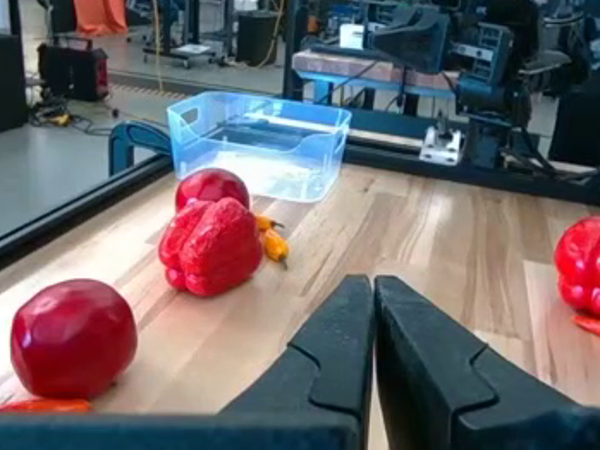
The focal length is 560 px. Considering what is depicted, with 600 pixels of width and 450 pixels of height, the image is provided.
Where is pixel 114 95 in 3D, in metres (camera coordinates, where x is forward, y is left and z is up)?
(4.379, 1.443, 1.015)

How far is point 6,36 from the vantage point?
3427mm

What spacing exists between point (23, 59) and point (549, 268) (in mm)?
3793

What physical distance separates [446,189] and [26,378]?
0.527 m

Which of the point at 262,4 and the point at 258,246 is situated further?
the point at 262,4

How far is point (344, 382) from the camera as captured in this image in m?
0.065

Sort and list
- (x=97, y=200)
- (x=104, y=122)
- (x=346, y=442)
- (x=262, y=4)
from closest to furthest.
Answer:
(x=346, y=442) → (x=97, y=200) → (x=104, y=122) → (x=262, y=4)

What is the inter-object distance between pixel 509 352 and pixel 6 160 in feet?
10.613

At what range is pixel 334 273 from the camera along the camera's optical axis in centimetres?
47.9

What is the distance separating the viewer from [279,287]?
455 mm

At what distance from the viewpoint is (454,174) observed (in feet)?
2.386

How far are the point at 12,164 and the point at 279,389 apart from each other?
3392 mm

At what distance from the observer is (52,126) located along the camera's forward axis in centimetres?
373.0

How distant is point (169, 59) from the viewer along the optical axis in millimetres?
5502

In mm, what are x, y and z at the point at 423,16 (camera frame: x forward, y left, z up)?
(545, -124, 209)

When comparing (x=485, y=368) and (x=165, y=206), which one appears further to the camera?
(x=165, y=206)

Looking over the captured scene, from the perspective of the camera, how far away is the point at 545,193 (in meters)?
0.700

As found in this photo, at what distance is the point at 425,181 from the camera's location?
723mm

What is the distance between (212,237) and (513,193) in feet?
1.478

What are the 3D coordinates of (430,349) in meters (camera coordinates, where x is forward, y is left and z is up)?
(0.074, -0.017, -0.017)

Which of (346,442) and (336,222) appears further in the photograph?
(336,222)

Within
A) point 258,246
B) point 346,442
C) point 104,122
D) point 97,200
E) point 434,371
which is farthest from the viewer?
point 104,122

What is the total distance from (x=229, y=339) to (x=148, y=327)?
58 mm
